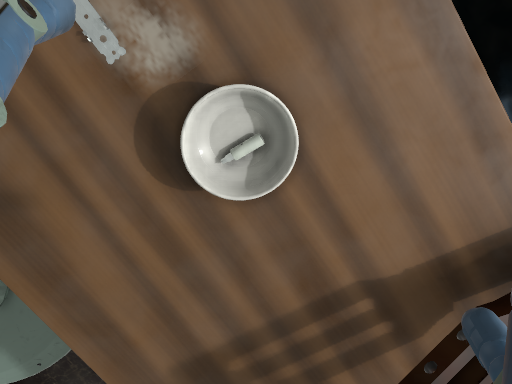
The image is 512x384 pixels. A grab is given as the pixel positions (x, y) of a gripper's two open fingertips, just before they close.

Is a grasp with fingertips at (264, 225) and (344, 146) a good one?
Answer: No

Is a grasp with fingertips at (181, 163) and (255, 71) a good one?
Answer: Yes

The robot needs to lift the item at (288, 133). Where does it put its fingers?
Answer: [[219, 72], [299, 161]]

